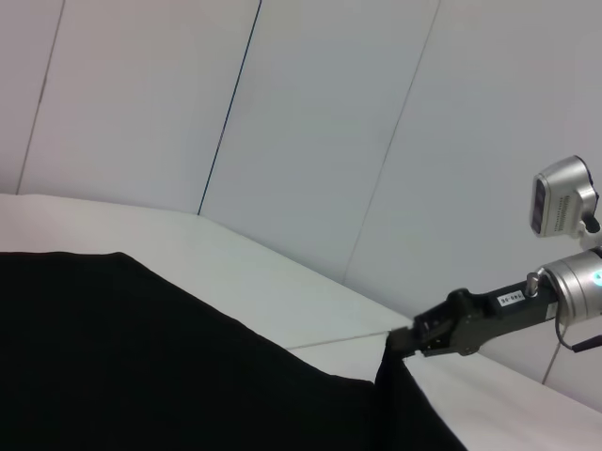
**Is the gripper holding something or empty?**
Holding something.

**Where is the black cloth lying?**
The black cloth is lying on a white table.

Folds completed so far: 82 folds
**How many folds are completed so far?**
82 folds are completed so far.

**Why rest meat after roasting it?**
Resting lets the juices settle back through the meat, so less runs out when it is cut.

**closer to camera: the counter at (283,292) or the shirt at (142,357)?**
shirt

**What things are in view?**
Black cloth, robot arm with gripper, white table, pale panelled wall.

